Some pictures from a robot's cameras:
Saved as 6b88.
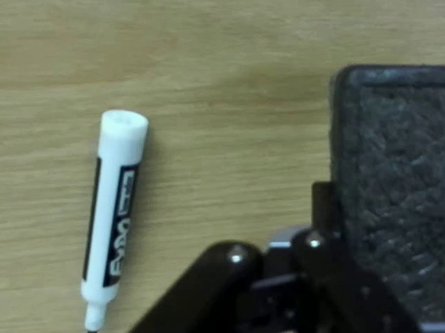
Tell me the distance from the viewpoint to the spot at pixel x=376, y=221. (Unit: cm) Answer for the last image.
14.5 cm.
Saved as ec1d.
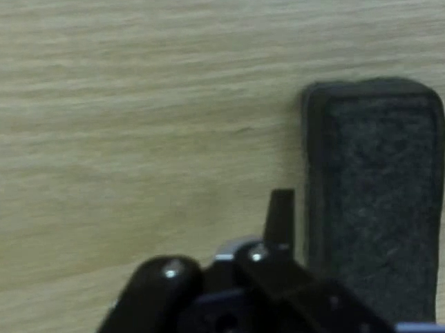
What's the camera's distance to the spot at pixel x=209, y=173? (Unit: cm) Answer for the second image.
20.1 cm.
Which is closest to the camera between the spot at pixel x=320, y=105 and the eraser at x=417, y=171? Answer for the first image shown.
The eraser at x=417, y=171.
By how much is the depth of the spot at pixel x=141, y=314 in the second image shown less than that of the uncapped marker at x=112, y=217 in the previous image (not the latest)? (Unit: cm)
13.0 cm.
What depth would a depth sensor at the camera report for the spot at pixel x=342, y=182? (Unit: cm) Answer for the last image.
17.8 cm.
